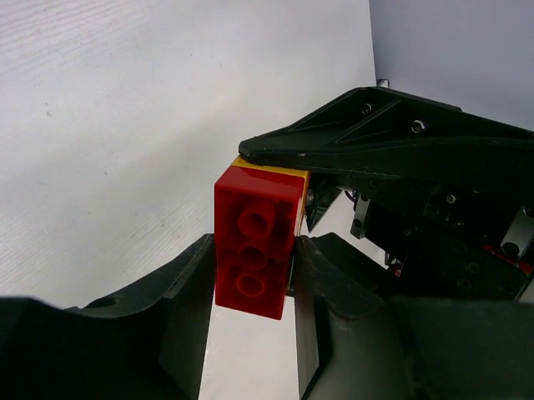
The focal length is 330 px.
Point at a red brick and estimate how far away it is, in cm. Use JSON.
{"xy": [250, 250], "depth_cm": 13.8}
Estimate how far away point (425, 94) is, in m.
0.71
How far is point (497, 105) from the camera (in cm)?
64.0
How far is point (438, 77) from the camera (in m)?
0.67
